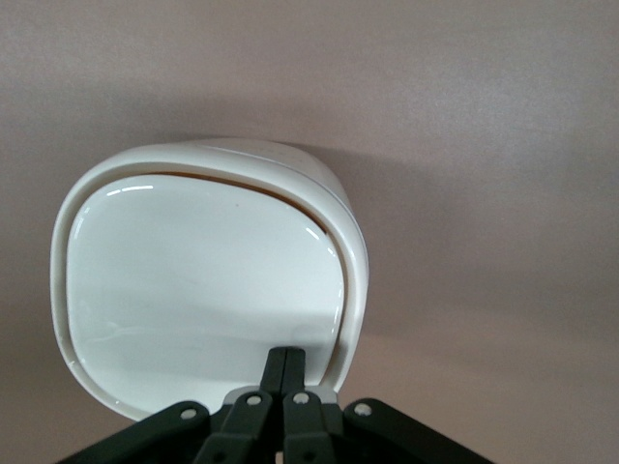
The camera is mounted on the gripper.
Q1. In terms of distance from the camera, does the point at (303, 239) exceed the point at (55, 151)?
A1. No.

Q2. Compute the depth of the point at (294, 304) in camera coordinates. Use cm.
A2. Looks like 14.8 centimetres.

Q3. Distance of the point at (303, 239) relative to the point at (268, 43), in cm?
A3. That's roughly 16.8 centimetres.

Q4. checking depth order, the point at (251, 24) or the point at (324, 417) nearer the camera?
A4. The point at (324, 417).

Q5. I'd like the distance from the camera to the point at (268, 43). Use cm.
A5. Looks like 24.5 centimetres.

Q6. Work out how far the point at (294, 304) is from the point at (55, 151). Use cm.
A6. Estimated: 24.2 centimetres.

